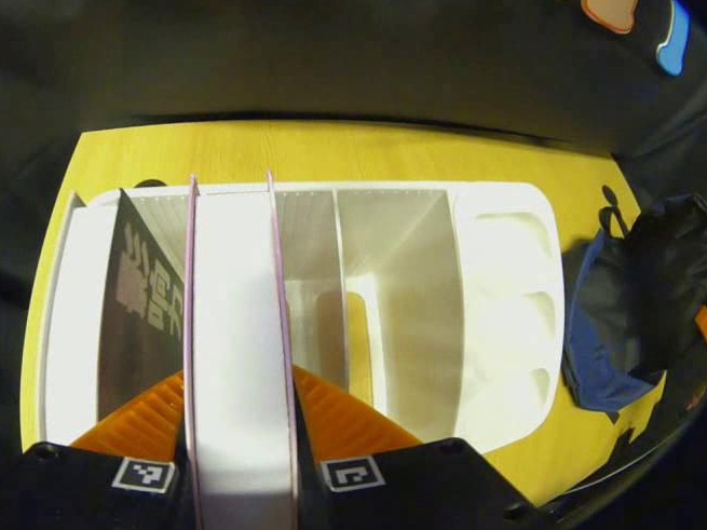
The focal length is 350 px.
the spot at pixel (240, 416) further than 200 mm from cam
no

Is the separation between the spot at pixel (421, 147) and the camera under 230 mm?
no

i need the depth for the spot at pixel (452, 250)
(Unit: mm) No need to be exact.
~238 mm

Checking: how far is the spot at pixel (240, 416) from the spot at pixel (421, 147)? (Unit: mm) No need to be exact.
~476 mm

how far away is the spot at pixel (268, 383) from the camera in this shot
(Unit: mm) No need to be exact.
~105 mm

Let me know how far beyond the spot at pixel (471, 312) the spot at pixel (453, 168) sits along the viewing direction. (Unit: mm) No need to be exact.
~259 mm

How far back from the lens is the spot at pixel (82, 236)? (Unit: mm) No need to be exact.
~116 mm

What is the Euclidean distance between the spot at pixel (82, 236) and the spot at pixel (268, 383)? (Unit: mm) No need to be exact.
~107 mm

